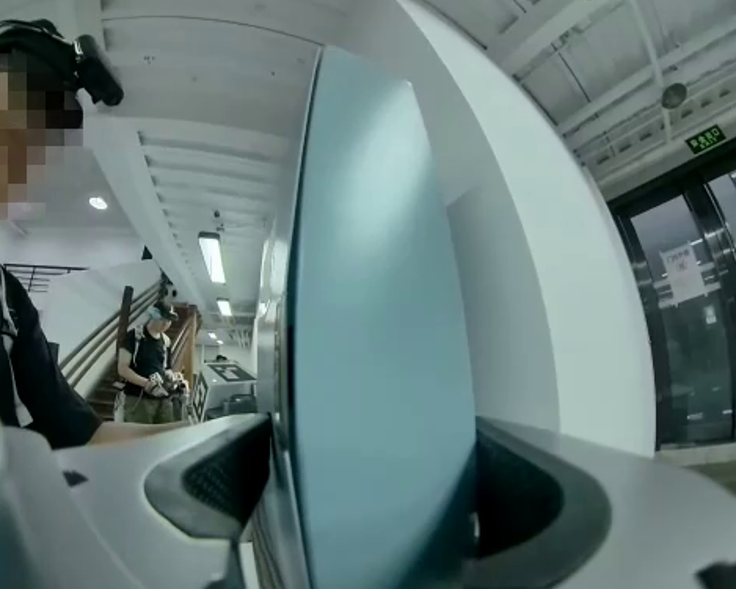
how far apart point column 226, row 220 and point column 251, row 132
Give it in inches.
54.8
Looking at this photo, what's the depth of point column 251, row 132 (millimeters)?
1225
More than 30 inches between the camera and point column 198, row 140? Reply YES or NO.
YES
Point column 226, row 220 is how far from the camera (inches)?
91.6
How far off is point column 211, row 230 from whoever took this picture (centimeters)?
242.9
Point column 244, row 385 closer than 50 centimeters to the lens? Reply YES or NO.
YES
